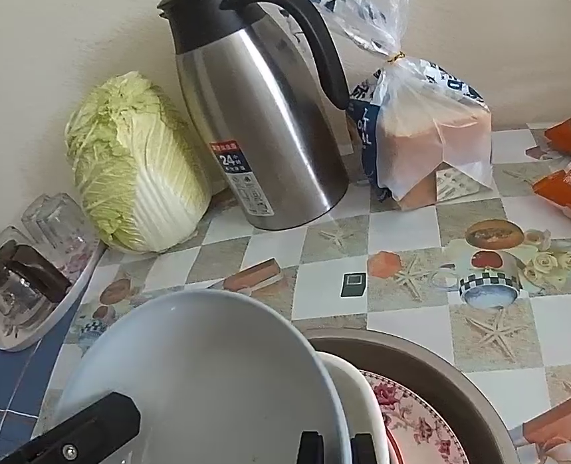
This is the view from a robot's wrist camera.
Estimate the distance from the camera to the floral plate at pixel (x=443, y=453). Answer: 17.7 cm.
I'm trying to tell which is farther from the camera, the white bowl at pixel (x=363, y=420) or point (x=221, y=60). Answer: Point (x=221, y=60).
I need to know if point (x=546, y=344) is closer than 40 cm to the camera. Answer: Yes.
